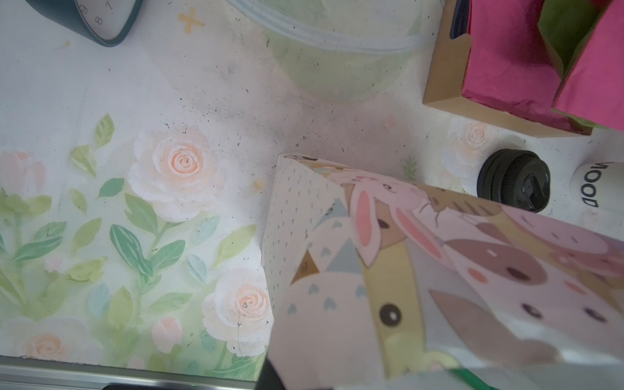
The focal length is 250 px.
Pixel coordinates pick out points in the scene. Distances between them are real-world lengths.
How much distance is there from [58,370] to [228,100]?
12.84 inches

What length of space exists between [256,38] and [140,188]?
19.0cm

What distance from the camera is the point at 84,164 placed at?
0.233 m

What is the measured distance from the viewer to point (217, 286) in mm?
294

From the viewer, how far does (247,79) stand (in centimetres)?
26.3

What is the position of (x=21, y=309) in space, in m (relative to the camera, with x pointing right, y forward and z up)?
(-0.292, 0.239, -0.108)

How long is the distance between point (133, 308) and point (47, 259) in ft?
0.309

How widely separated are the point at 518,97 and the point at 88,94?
18.49 inches

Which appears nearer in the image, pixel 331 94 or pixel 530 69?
pixel 331 94

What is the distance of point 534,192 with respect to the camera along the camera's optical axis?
36.1 centimetres

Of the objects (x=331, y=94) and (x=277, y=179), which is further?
(x=331, y=94)

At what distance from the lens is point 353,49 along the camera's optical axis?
29.1cm

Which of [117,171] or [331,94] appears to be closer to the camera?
[117,171]

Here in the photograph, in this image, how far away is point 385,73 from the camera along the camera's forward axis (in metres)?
0.307

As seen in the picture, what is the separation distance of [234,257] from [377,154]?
0.690 ft

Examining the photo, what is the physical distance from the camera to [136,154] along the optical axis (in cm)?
24.5

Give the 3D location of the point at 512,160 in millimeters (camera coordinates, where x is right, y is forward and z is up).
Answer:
(263, 349, 43)

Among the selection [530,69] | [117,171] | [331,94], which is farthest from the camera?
[530,69]

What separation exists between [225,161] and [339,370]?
0.244m

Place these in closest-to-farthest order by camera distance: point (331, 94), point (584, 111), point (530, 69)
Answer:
point (584, 111) → point (331, 94) → point (530, 69)

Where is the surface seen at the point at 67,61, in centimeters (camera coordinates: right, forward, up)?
(-22.6, 21.4, 11.5)

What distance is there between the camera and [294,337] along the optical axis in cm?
7.2

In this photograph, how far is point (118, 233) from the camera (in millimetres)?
253
